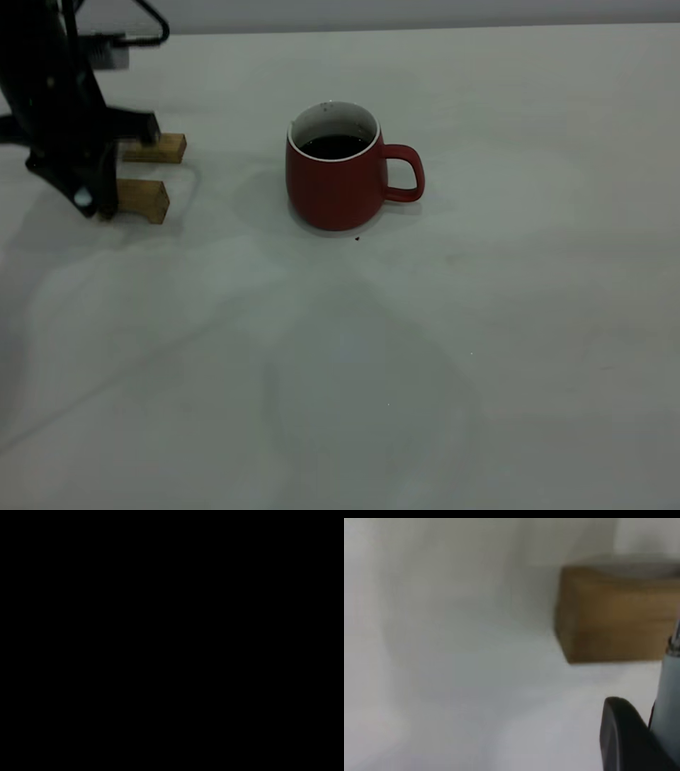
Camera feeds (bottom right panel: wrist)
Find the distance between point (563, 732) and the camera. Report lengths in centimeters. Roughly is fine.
Roughly 19 centimeters.
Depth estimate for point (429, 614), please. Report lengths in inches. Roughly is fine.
About 6 inches.
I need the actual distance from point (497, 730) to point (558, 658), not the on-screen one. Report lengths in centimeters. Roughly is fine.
Around 6 centimeters, point to point.
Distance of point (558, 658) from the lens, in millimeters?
Around 160 millimeters.
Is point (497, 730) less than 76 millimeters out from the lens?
No.
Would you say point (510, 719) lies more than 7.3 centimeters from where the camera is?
Yes.
